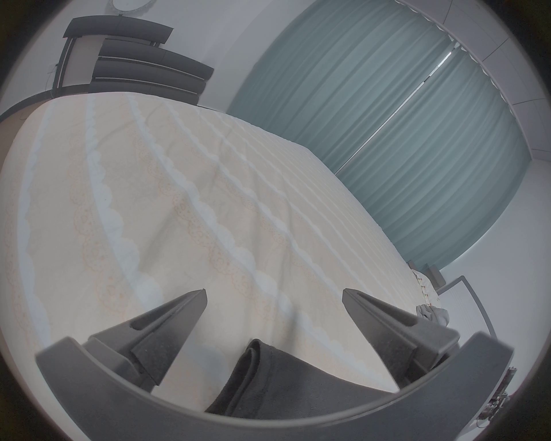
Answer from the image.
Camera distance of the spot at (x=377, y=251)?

47.6 cm.

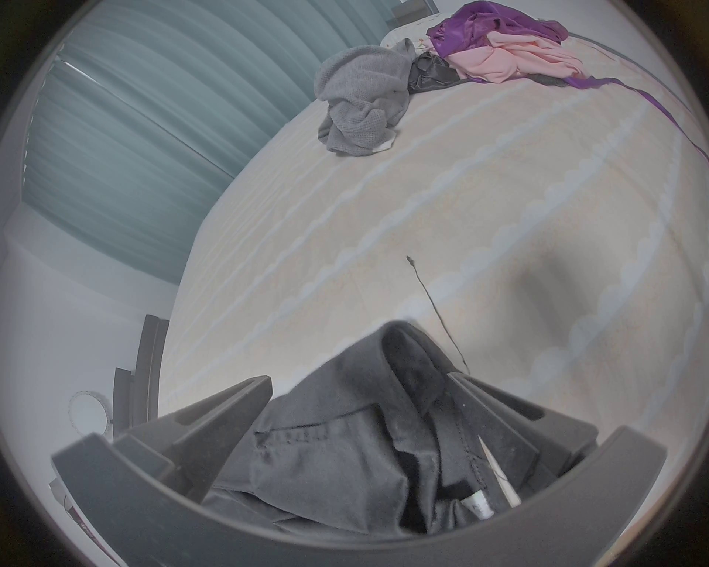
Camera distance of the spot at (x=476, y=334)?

9.9 cm.

